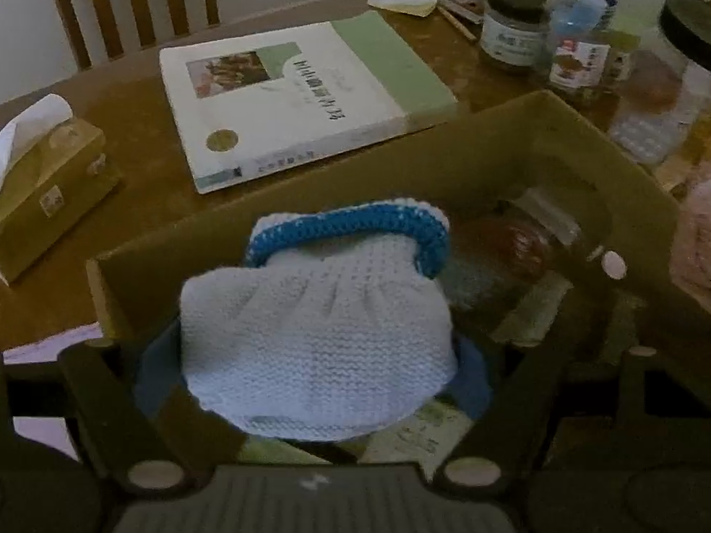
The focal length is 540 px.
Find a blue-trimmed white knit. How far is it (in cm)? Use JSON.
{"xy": [321, 324], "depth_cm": 11.5}
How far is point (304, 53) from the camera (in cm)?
49.9
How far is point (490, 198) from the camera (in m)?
0.361
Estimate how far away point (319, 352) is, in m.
0.111
